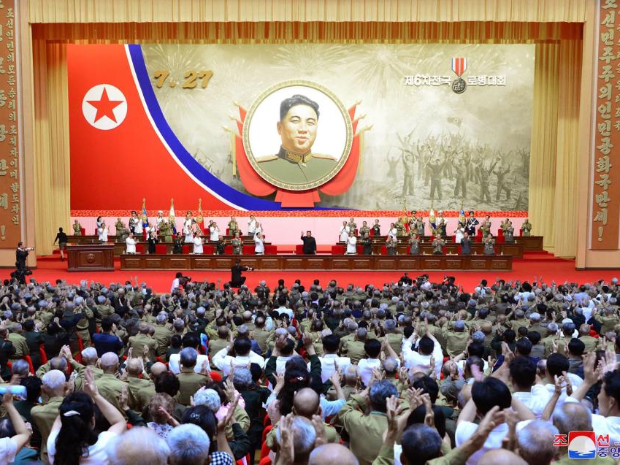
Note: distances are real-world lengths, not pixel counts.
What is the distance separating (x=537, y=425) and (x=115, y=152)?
60.2 feet

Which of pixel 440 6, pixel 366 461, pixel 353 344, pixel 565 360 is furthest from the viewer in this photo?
pixel 440 6

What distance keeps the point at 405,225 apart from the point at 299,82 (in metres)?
5.28

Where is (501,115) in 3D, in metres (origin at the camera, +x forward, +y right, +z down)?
(19.30, 5.80, -3.54)

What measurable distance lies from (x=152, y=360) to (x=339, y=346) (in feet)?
5.47

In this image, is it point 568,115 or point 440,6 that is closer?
point 440,6

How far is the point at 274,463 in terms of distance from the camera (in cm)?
278

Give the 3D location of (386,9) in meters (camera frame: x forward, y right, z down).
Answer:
(14.75, 1.78, -5.18)

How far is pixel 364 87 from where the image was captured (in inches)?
757

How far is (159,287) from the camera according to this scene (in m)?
12.8

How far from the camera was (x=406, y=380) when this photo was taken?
357 centimetres

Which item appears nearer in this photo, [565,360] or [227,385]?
[227,385]

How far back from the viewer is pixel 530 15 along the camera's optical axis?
14.6 m

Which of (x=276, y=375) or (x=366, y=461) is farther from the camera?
(x=276, y=375)

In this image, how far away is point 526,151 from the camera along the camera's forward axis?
19449 millimetres

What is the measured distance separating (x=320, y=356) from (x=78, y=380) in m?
1.80

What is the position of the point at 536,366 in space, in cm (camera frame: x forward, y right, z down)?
(379, 135, 79)

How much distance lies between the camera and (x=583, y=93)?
15.0m

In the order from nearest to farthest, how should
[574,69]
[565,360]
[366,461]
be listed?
[366,461], [565,360], [574,69]

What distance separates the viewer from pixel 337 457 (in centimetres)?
207

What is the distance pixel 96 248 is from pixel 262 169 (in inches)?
242

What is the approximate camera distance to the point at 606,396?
9.83 feet

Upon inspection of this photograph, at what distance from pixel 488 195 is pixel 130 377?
55.7ft
